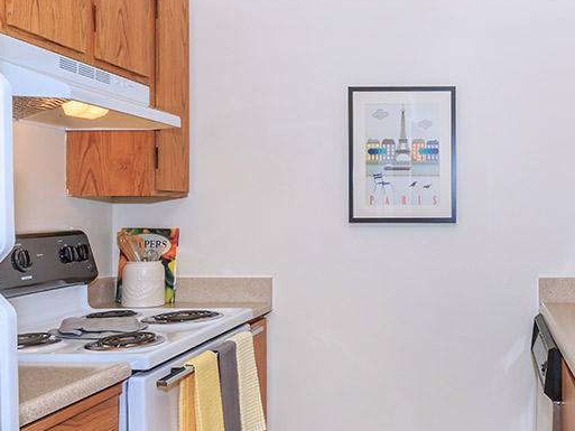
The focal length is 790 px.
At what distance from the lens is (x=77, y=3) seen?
8.10ft

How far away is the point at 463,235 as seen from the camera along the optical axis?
3120 millimetres

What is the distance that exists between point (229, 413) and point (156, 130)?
1.08 m

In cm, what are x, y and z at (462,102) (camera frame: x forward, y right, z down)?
(314, 70, -45)

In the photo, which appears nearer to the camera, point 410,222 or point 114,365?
point 114,365

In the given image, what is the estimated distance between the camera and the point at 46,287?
8.64ft

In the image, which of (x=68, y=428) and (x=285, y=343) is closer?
(x=68, y=428)

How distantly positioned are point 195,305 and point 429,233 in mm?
980

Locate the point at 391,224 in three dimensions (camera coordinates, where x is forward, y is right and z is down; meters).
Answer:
(3.16, 0.42, 0.04)

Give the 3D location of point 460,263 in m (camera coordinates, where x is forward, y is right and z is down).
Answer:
(3.12, 0.69, 0.19)

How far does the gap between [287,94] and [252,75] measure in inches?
6.3

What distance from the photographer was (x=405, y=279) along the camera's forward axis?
315 centimetres

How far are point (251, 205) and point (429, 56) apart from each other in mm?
925

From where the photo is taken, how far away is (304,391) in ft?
10.5

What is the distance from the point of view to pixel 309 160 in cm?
322

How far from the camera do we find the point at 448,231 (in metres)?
3.13

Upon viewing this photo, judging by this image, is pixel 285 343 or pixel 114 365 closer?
pixel 114 365

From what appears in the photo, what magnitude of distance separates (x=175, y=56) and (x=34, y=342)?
1360mm

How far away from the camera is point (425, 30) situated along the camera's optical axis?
3.18 meters

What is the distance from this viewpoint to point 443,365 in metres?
3.11

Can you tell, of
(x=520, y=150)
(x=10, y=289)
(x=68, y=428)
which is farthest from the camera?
(x=520, y=150)

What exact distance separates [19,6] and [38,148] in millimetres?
686

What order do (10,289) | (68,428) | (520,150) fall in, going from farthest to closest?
(520,150) → (10,289) → (68,428)
